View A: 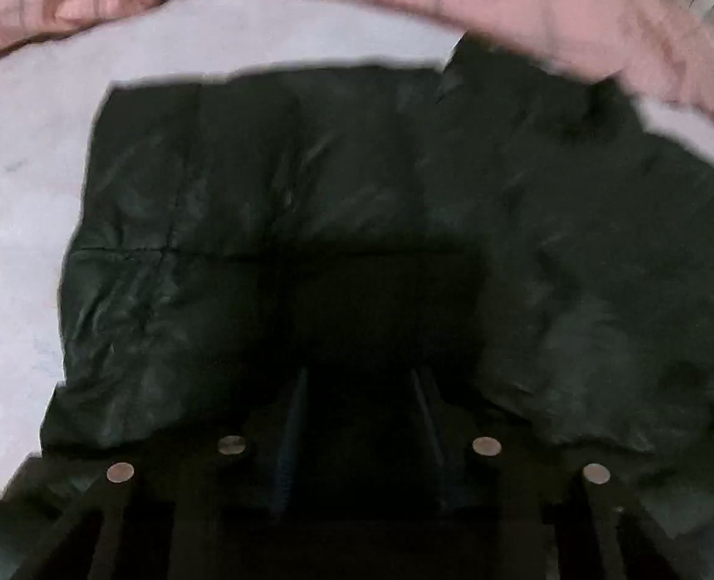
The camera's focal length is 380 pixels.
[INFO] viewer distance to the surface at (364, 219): 13 centimeters
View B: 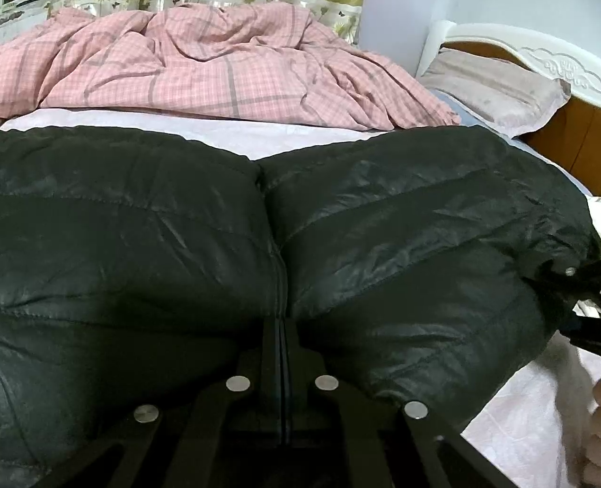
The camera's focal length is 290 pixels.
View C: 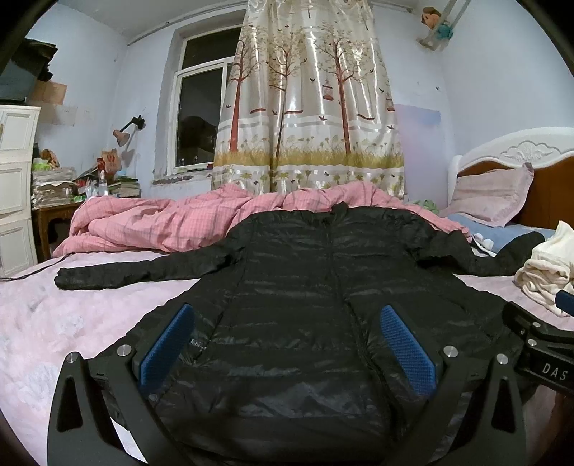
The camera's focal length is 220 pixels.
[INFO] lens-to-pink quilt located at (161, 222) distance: 63 centimeters
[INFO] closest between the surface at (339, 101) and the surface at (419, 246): the surface at (419, 246)
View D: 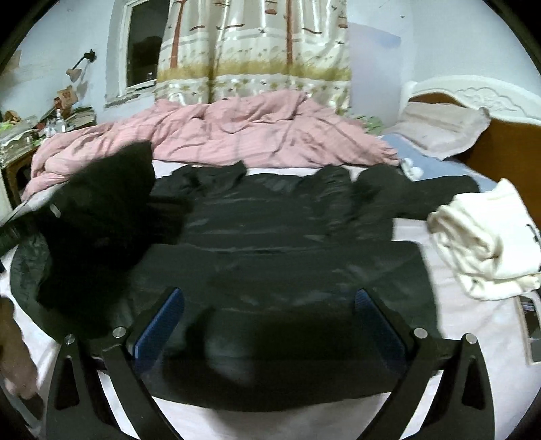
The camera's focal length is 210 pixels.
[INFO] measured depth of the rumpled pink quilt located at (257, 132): 56 centimeters
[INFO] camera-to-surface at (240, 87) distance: 99 centimeters
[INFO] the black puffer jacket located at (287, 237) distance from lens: 27 centimeters
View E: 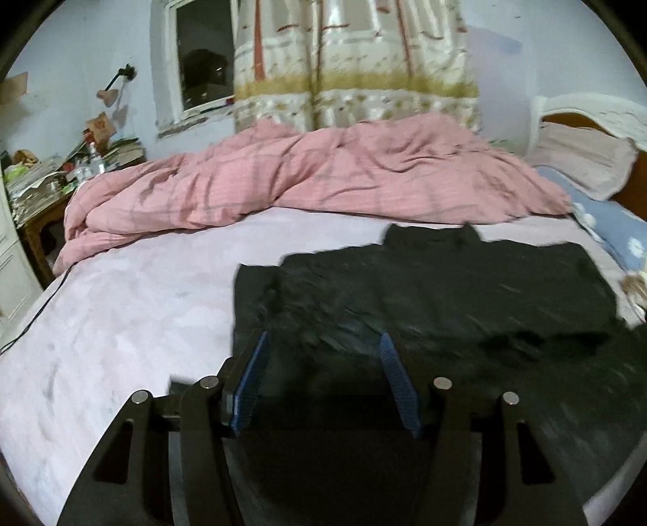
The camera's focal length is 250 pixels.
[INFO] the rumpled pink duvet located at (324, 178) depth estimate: 52 centimeters
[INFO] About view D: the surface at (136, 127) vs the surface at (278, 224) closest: the surface at (278, 224)
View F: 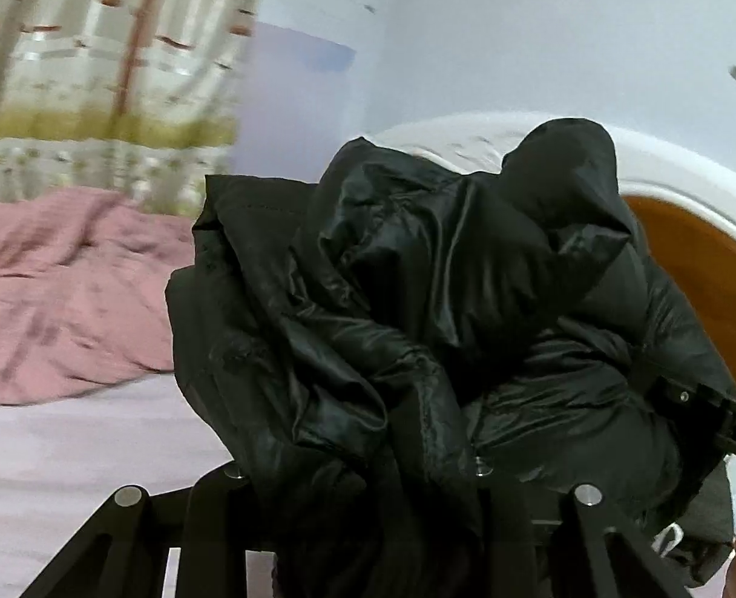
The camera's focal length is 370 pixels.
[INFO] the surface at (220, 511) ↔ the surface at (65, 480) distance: 34 centimeters
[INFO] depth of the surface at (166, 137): 89 centimeters
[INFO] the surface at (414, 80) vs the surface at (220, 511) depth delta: 102 centimeters
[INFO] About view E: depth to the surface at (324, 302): 26 centimeters
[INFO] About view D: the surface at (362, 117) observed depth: 112 centimeters
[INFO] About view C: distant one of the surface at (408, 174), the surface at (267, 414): the surface at (408, 174)
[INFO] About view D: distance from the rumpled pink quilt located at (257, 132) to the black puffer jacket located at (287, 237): 41 centimeters
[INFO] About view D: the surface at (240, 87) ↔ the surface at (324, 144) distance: 80 centimeters
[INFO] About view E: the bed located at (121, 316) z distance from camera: 30 centimeters
